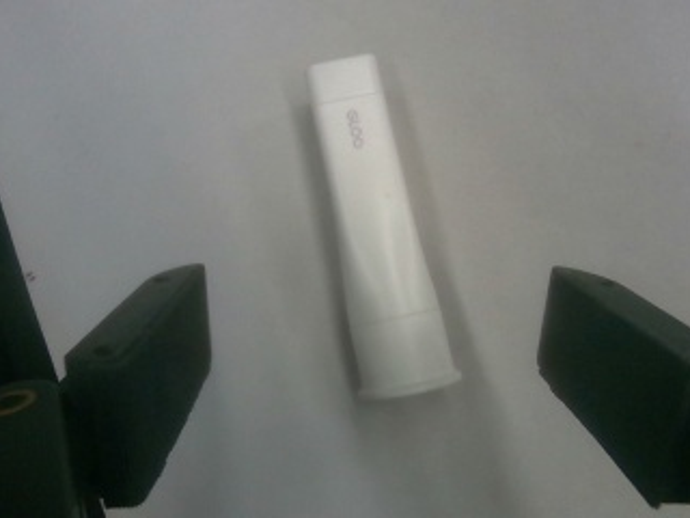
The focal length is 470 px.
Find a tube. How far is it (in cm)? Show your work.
Position in the image: (382, 227)
Edges: (344, 58), (411, 393)
Span in pixels = √((411 - 344)² + (393 - 58)²) = 342 px
True span ≈ 8.8 cm
Depth = focal length · true span / span in pixels = 470 · 8.8 / 342 = 12.1 cm
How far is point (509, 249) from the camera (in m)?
0.14
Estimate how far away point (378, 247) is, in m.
0.12
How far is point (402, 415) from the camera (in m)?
0.14
